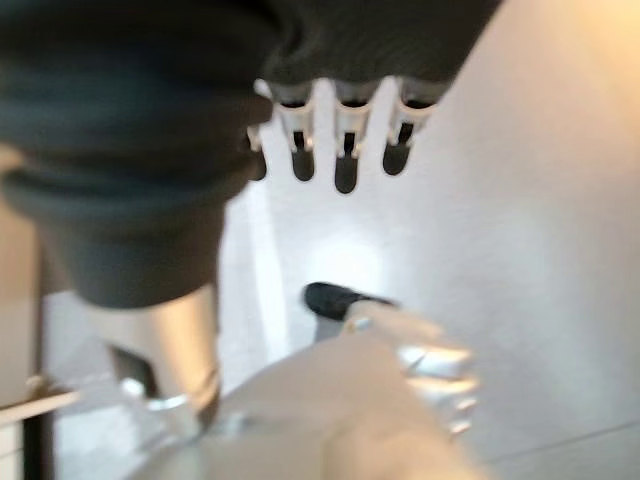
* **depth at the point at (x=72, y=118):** 0.04 m.
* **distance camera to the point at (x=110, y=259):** 0.06 m.
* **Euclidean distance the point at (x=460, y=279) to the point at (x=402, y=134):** 0.54 m.
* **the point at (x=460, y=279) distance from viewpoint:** 0.62 m.
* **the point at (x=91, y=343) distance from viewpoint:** 0.63 m.
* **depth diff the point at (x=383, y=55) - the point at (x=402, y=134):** -0.08 m.
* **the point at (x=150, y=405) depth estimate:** 0.08 m.
